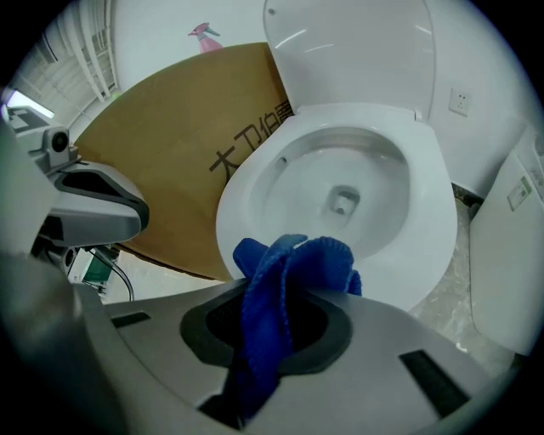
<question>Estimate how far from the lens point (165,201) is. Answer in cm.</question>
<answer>19.8</answer>
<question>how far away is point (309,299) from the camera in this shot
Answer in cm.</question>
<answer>6.6</answer>
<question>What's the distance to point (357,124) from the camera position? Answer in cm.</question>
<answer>20.8</answer>
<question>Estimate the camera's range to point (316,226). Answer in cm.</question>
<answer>34.0</answer>
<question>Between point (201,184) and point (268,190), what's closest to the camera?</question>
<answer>point (201,184)</answer>
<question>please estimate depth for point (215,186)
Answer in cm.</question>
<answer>26.7</answer>
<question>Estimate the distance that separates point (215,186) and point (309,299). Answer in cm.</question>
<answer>27.4</answer>
